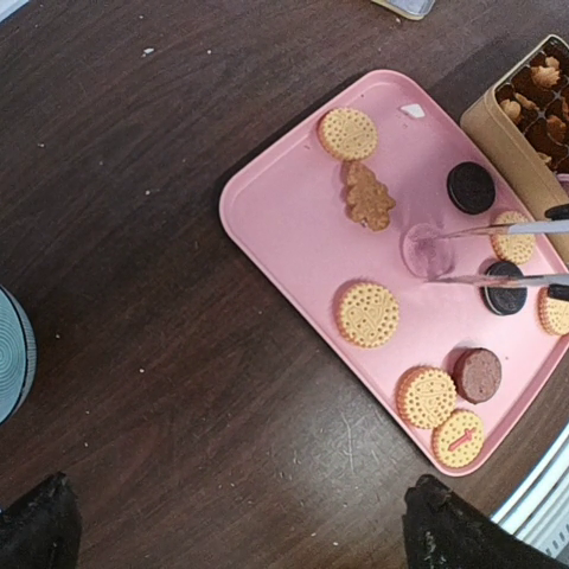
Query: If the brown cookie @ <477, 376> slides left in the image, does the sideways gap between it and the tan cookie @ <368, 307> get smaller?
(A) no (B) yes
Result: B
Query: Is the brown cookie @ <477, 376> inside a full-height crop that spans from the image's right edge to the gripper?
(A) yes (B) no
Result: A
